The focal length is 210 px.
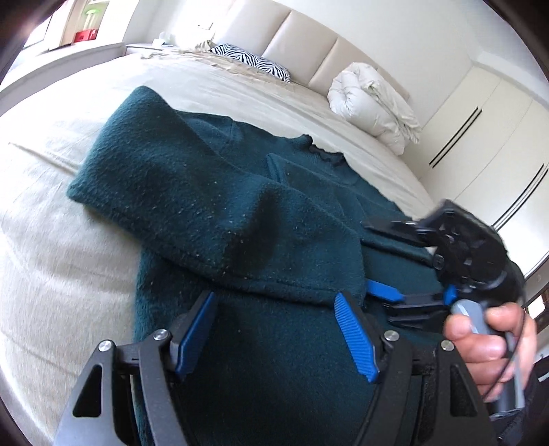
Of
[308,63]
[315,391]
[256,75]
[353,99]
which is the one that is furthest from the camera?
[308,63]

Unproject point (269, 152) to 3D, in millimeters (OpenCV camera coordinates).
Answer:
(-8, -116, 279)

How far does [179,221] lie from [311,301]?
0.363ft

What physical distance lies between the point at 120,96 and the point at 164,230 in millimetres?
280

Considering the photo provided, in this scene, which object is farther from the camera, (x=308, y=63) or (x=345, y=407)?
(x=308, y=63)

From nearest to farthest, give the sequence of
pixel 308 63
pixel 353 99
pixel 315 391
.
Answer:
pixel 315 391
pixel 353 99
pixel 308 63

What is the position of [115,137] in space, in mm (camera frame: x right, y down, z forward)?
(-108, -66, 99)

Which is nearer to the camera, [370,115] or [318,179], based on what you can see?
[318,179]

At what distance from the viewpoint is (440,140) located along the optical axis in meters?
1.553

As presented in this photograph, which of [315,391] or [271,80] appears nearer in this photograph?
[315,391]

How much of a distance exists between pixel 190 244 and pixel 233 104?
37.5 cm

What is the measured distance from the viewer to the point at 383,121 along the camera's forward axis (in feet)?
3.495

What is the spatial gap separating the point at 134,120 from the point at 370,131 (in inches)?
55.41

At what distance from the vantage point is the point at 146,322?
89mm

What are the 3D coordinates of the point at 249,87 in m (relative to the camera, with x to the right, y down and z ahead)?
(-0.081, -0.475, 0.550)

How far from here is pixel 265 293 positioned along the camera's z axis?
14.0 centimetres

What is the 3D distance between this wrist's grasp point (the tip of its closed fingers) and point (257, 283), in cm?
1.4

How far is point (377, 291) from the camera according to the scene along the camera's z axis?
18.8 cm

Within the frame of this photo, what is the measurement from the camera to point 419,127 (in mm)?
1053

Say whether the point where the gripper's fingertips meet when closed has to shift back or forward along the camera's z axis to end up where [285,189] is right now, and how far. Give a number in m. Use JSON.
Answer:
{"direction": "forward", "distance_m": 0.057}

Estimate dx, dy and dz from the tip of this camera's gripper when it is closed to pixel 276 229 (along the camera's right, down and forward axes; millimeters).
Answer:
(1, -39, 38)

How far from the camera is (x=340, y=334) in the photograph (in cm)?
15.1

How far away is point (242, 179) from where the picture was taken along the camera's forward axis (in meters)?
0.175

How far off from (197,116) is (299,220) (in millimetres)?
206

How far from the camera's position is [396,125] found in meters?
1.076

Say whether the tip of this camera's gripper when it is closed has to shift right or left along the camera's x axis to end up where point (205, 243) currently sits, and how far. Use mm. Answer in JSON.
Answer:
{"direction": "left", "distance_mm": 44}
